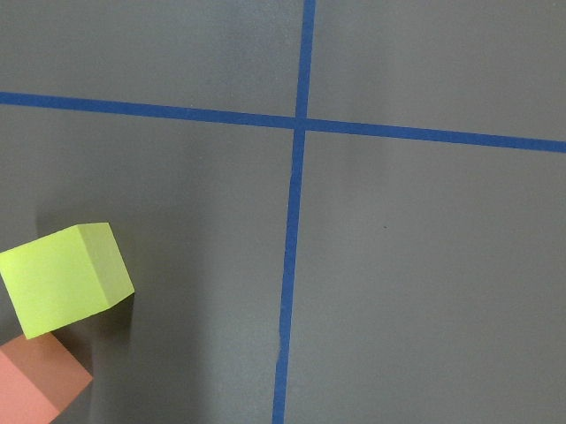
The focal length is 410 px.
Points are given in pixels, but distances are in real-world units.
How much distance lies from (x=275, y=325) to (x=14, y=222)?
0.764 feet

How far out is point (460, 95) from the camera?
362mm

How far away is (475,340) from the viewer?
36.4cm

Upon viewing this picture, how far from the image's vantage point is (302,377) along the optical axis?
1.158 feet

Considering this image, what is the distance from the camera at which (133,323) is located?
1.123ft

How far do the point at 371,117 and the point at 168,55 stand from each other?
0.181m

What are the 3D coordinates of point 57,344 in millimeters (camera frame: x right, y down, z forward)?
(-184, 110, 333)

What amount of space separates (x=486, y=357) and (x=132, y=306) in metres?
0.314

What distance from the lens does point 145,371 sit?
0.343m

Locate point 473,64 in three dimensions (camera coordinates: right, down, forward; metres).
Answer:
(0.170, -0.130, 0.363)

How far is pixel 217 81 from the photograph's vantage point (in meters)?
0.346

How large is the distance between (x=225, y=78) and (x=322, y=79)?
0.083m

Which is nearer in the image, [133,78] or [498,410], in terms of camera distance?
[133,78]

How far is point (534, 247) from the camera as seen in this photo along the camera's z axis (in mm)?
368

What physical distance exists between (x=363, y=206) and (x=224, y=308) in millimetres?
149

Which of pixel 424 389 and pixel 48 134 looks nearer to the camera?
pixel 48 134

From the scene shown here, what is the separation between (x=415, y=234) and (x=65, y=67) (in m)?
0.329

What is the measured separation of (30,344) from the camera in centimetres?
30.6

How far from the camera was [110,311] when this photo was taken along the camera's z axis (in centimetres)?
34.1

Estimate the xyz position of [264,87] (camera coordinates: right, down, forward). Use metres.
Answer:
(-0.016, -0.105, 0.349)
